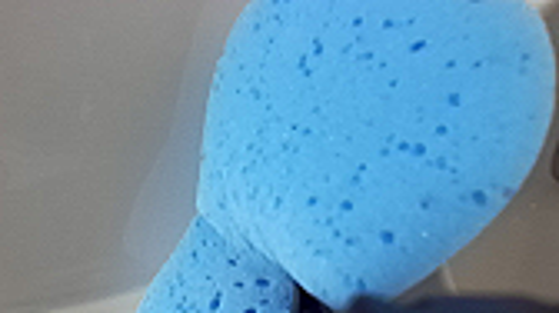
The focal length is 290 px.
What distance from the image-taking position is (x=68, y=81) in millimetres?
134

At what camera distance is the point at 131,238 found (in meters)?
0.176

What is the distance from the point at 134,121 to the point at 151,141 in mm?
13

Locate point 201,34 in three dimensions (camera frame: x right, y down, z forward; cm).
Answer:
(-3.7, -6.5, 15.2)

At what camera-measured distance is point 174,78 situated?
154 millimetres

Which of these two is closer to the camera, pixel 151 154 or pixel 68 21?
pixel 68 21

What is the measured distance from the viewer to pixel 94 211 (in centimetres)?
16.2

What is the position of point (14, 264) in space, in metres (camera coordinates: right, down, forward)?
(-0.137, 0.056, 0.153)

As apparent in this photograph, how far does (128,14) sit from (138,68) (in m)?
0.024

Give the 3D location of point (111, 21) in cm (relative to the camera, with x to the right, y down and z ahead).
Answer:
(-7.5, -6.4, 13.5)

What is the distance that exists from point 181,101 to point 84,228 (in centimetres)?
9.0

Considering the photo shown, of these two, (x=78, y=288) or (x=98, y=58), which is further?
(x=78, y=288)

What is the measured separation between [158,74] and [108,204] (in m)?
0.078

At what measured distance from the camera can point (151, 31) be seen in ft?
0.471

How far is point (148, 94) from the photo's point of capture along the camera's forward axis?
5.99 inches

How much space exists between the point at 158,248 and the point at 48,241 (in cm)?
5.8

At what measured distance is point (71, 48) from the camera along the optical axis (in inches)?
5.16

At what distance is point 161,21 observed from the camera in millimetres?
144

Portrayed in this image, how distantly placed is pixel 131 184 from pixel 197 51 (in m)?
0.083

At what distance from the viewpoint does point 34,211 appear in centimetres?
14.8
